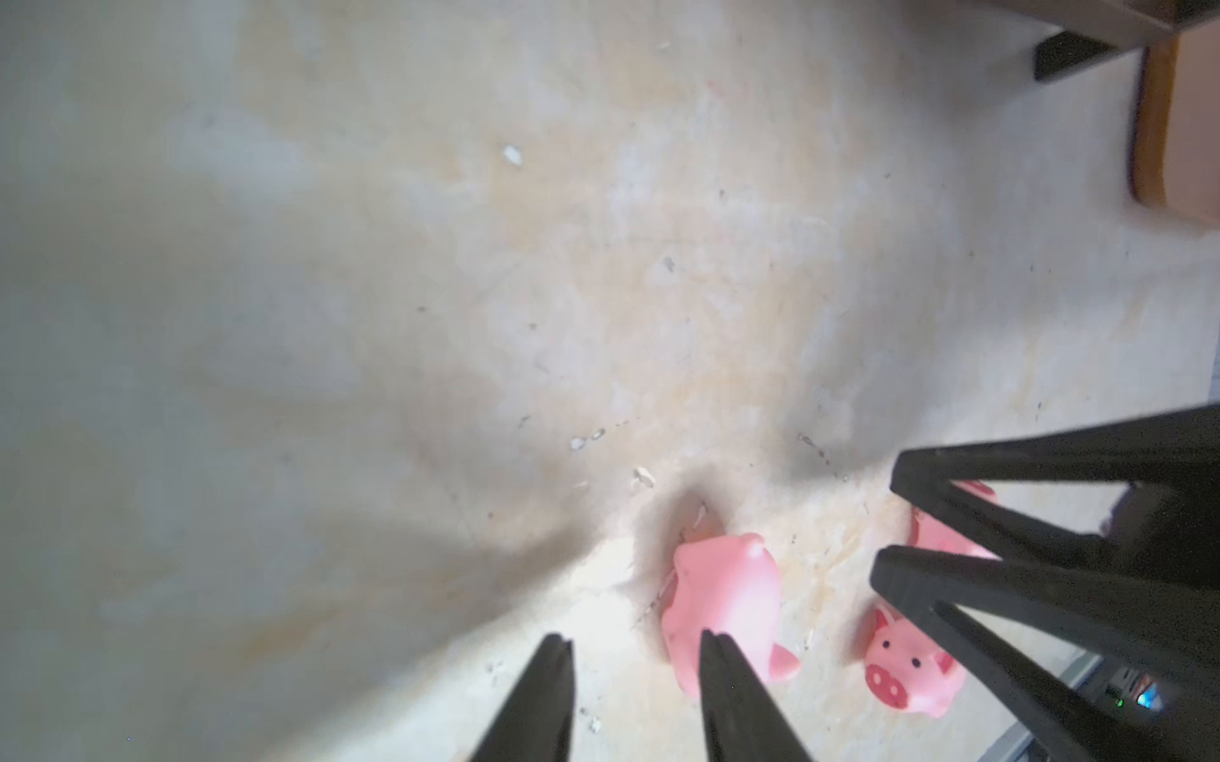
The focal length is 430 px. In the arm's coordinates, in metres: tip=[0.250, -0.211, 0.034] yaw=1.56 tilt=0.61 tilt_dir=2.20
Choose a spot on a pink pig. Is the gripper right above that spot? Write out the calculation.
Pink pig: pixel (720, 594)
Spot straight below the gripper: (580, 589)
Error right in the picture ≈ 0.029 m
Error up in the picture ≈ 0.001 m
Picture right, in the arm's axes = (cos(yaw), sin(yaw)) = (cos(1.56), sin(1.56)) = (0.011, 1.000)
Picture up, in the arm's axes = (-sin(yaw), cos(yaw)) = (-1.000, 0.011)
Move = error right × picture right + error up × picture up = 0.029 × (0.011, 1.000) + 0.001 × (-1.000, 0.011) = (-0.001, 0.029) m
New position = tip + move = (0.250, -0.211) + (-0.001, 0.029) = (0.249, -0.182) m
Length of the move = √((-0.001)² + 0.029²) = 0.029 m
Lined up (within 0.02 m)? 0.029 ≥ 0.02, so no
